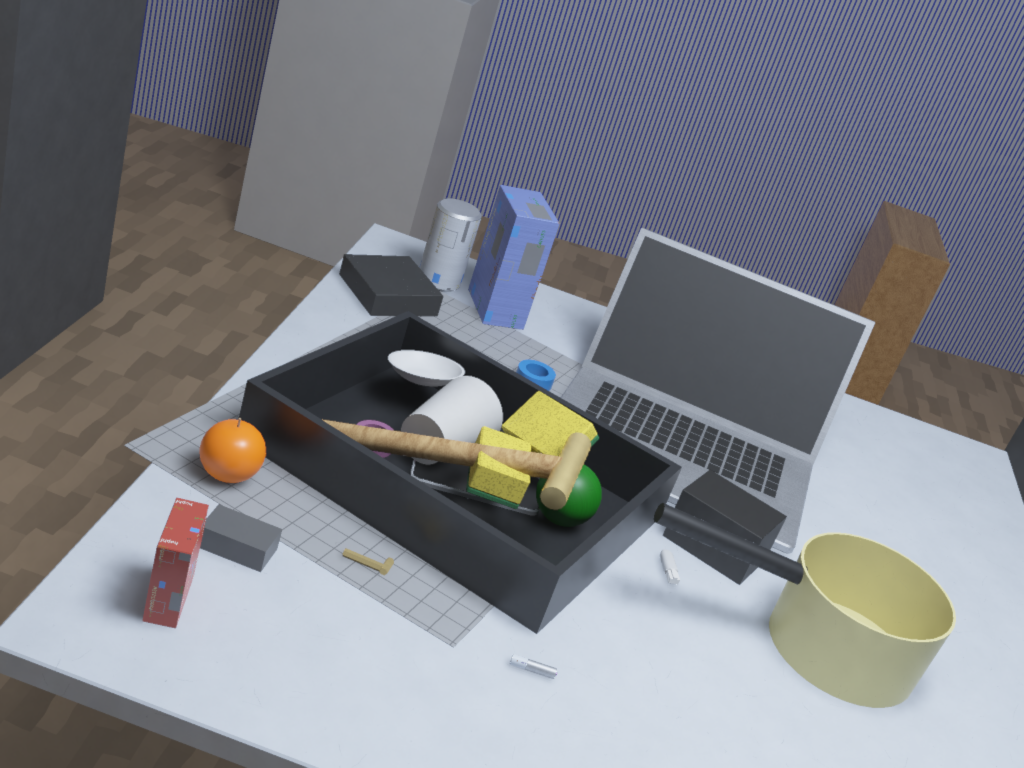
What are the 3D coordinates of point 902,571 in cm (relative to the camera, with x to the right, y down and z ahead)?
(43.0, 20.6, 135.8)

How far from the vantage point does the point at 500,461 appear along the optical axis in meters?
1.283

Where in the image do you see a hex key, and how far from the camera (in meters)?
[369,561], 1.219 meters

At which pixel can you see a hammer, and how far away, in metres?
[468,453], 1.291 metres

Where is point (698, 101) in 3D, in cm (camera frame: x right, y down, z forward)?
(65.3, -99.0, 431.9)

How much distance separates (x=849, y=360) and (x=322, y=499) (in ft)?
2.493

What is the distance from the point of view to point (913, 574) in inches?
53.13

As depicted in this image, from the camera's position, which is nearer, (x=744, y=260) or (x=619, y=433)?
(x=619, y=433)

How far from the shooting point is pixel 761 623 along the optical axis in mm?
1335

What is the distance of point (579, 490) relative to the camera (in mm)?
1334

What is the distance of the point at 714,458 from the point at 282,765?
770 mm

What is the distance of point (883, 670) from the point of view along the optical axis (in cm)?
123.8

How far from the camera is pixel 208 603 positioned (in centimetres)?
111.6

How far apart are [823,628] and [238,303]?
2.523m

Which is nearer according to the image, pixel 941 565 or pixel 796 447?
pixel 941 565

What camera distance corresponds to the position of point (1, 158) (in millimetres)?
2509

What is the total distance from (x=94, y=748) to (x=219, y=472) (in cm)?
104.1

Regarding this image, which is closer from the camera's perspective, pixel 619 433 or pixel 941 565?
pixel 619 433

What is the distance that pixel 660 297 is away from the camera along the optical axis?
66.68 inches
